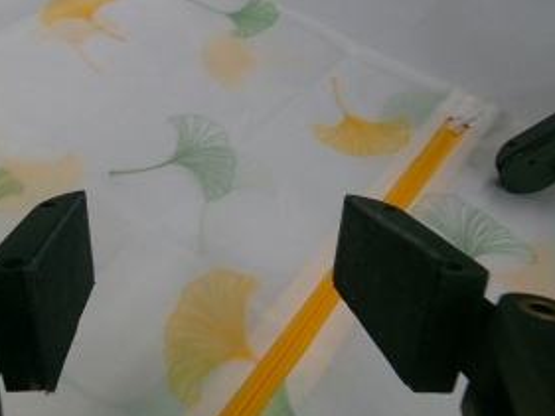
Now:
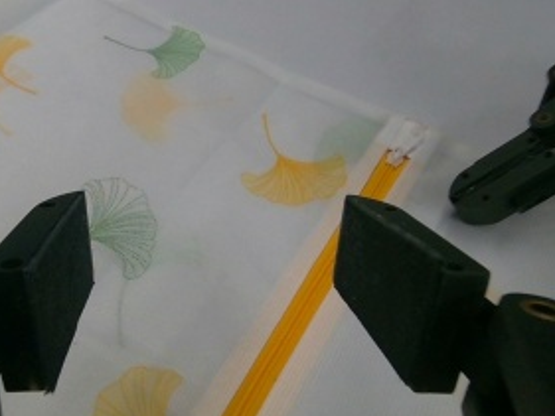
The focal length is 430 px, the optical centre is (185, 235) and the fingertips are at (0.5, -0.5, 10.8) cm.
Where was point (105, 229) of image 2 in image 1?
[189, 156]
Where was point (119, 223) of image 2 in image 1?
[201, 153]
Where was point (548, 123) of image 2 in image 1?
out of view
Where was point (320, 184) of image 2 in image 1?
[385, 141]
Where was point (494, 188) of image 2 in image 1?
[541, 154]
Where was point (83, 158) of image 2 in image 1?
[167, 98]
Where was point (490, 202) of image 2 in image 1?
[536, 167]
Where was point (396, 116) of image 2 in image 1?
[458, 90]
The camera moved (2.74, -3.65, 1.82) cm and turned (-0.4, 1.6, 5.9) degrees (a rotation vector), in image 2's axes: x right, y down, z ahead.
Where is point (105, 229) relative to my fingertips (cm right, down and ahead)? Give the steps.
Match in image 1: (189, 156)
Lens distortion: small
Without the rotation = (189, 156) rotated by (0.4, -1.6, -5.9) degrees = (169, 153)
Shift in y = 153 - 229 = -76 px
Pixels from centre = 153 - 235 = -82 px
Depth = (focal length * move down - pixels from centre * move ahead) / shift = (430 * (-3.65) - (-82) * 1.82) / (-76) = (-1569.5 - (-149.24)) / (-76) = -1420.26 / (-76) = 18.7 cm
Right of the camera = (x - centre x) * depth / focal length = (105 - 185) * 18.7 / 430 = -3.5 cm
Down from the camera = (y - centre y) * depth / focal length = (229 - 235) * 18.7 / 430 = -0.3 cm
Offset = (right, down, depth) - fingertips = (-3.5, -0.3, 18.7) - (0.5, -0.5, 10.8) = (-4.0, 0.2, 7.9) cm
Between the fingers? no
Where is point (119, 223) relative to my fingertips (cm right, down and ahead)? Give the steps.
Match in image 1: (201, 153)
Lens distortion: small
Without the rotation = (201, 153) rotated by (0.4, -1.6, -5.9) degrees = (180, 149)
Shift in y = 149 - 223 = -74 px
Pixels from centre = 149 - 235 = -86 px
Depth = (focal length * move down - pixels from centre * move ahead) / shift = (430 * (-3.65) - (-86) * 1.82) / (-74) = (-1569.5 - (-156.52)) / (-74) = -1412.98 / (-74) = 19.1 cm
Right of the camera = (x - centre x) * depth / focal length = (119 - 185) * 19.1 / 430 = -2.9 cm
Down from the camera = (y - centre y) * depth / focal length = (223 - 235) * 19.1 / 430 = -0.5 cm
Offset = (right, down, depth) - fingertips = (-2.9, -0.5, 19.1) - (0.5, -0.5, 10.8) = (-3.4, 0.0, 8.3) cm
Between the fingers? no
